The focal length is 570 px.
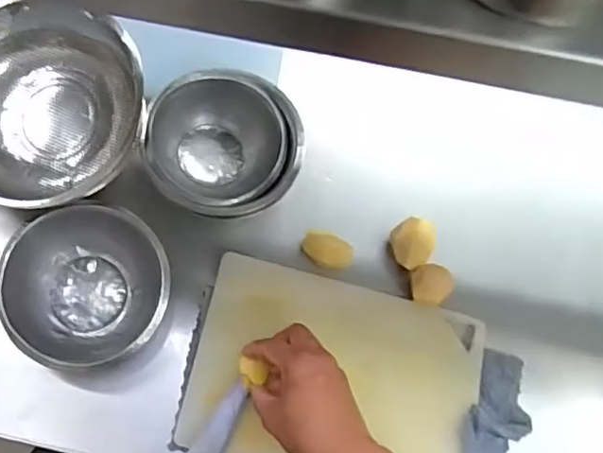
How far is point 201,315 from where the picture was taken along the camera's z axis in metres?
0.622

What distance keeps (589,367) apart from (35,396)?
0.719 meters

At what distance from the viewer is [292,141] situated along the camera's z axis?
629 mm

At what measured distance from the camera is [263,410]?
0.548 m

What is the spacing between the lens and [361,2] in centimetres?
33.3

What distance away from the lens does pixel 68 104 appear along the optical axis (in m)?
0.627

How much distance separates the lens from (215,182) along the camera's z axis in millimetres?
649

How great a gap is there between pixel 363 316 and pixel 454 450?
15.6 centimetres

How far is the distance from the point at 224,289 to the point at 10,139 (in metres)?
0.295

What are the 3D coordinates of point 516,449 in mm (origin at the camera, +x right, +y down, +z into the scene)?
(298, 323, 917)

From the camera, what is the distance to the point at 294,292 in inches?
25.82

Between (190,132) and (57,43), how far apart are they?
18.1 centimetres

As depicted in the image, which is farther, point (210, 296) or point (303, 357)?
point (210, 296)

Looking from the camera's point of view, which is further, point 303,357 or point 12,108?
point 12,108

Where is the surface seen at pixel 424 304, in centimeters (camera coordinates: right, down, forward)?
(12.5, 8.4, 66.1)

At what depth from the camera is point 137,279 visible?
2.007 ft

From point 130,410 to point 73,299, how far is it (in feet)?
0.445

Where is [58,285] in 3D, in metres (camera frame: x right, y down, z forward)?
(-0.273, 0.065, 0.600)

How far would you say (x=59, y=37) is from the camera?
1.972 ft

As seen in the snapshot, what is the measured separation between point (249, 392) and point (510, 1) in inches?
16.73

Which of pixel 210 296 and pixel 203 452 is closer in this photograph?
pixel 203 452
